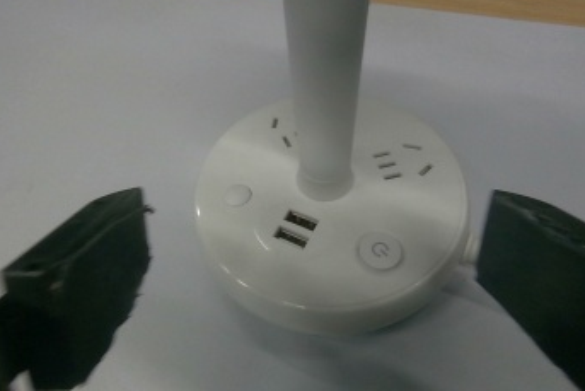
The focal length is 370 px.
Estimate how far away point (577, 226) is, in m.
0.071
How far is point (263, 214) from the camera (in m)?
0.154
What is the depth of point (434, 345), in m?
0.145
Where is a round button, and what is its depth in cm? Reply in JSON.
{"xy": [379, 246], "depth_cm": 13.8}
